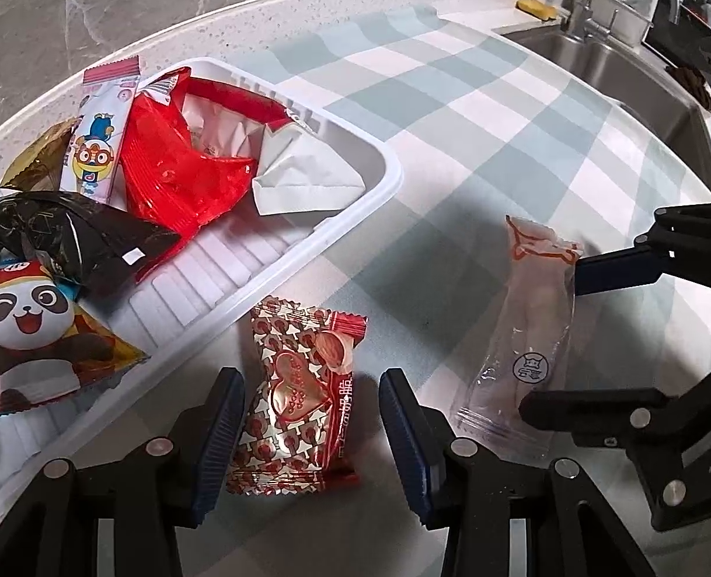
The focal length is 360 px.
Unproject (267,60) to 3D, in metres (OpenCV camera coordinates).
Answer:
(-0.067, -0.189, 0.249)

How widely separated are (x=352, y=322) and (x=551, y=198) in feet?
0.52

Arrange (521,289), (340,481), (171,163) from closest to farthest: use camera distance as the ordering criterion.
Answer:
(340,481)
(171,163)
(521,289)

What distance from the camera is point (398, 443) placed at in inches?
3.73

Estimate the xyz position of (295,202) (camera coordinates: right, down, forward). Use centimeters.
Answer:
(-2.4, -3.5, 14.1)

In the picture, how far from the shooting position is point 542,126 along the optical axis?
24.5 centimetres

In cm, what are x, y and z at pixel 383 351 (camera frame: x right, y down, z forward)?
(1.2, 2.5, 14.3)

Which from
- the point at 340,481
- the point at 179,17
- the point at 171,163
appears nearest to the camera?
the point at 340,481

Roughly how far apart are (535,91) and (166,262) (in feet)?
1.13

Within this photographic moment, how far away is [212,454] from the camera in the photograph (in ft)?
0.25

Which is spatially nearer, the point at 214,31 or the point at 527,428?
the point at 527,428

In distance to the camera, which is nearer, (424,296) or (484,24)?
(424,296)

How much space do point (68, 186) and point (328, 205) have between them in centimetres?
12.6

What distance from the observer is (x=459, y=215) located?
0.18 metres

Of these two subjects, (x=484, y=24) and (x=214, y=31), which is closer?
(x=214, y=31)

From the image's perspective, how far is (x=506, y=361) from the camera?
145 millimetres

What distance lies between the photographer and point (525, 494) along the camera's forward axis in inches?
2.60

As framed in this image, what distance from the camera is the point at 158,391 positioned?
12.6cm

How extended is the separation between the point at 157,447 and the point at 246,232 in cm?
11.7

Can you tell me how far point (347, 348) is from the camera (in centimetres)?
12.8

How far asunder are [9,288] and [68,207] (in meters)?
0.04

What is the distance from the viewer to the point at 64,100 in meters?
0.16

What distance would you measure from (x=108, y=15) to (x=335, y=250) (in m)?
0.23
